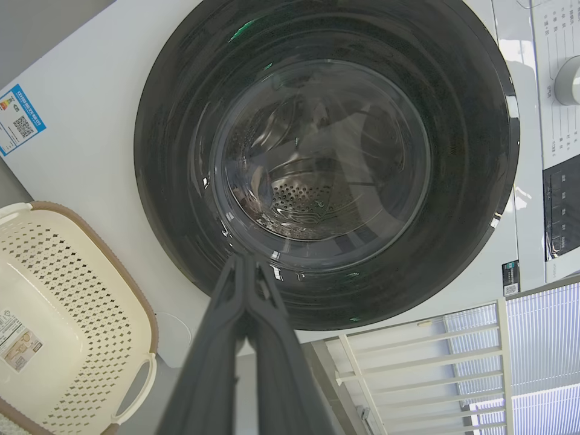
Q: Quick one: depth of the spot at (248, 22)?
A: The spot at (248, 22) sits 286mm from the camera.
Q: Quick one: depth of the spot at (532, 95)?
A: The spot at (532, 95) sits 349mm from the camera.
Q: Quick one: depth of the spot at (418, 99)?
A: The spot at (418, 99) sits 339mm from the camera.
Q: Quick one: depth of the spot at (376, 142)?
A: The spot at (376, 142) sits 390mm from the camera.
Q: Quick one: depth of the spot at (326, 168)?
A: The spot at (326, 168) sits 421mm from the camera.
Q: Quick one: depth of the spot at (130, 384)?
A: The spot at (130, 384) sits 390mm from the camera.
